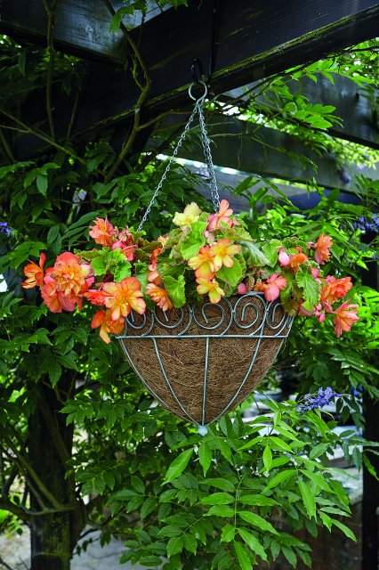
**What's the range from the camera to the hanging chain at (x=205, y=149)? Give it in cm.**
Estimated at 205.8cm.

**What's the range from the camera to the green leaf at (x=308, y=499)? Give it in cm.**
Estimated at 219.7cm.

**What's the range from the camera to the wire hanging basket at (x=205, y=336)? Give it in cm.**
Estimated at 184.4cm.

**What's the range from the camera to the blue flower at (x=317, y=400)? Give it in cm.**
Estimated at 254.7cm.

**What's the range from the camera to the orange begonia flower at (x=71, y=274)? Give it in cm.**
Estimated at 189.5cm.

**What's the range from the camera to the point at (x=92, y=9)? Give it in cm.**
Estimated at 267.5cm.

